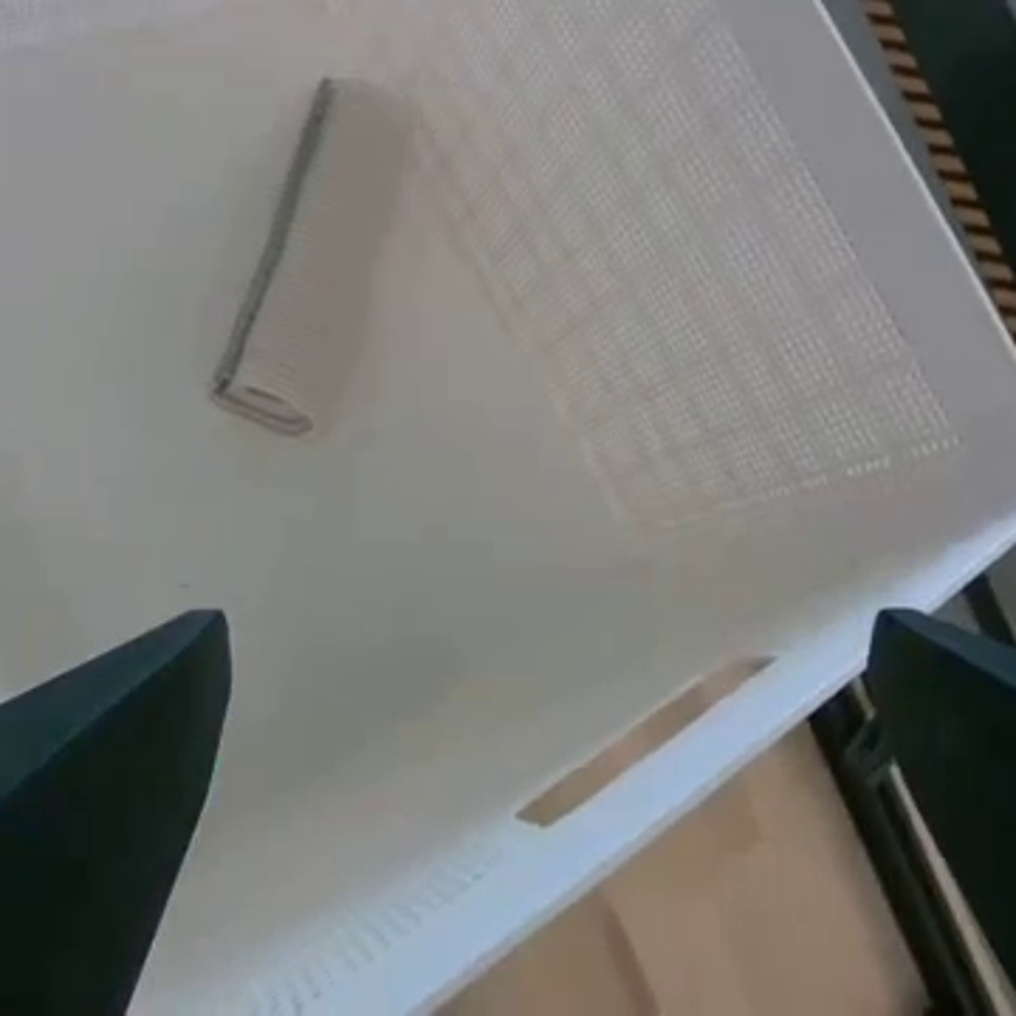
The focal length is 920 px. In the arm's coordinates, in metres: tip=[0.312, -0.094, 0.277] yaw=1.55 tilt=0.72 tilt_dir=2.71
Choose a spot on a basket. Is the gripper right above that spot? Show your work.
Basket: at (692, 441)
Where the gripper would land: (284, 744)
Gap right in the image ≈ 0.150 m
Gap up in the image ≈ 0.121 m
Image right, in the arm's axes = (cos(yaw), sin(yaw)) = (cos(1.55), sin(1.55)) = (0.021, 1.000)
Image up, in the arm's axes = (-sin(yaw), cos(yaw)) = (-1.000, 0.021)
Move = gap right × image right + gap up × image up = 0.150 × (0.021, 1.000) + 0.121 × (-1.000, 0.021) = (-0.118, 0.153) m
Goal = tip + move = (0.312, -0.094) + (-0.118, 0.153) = (0.194, 0.059) m
Length of the move = √((-0.118)² + 0.153²) = 0.193 m
Lined up (within 0.02 m)? 0.193 ≥ 0.02, so no
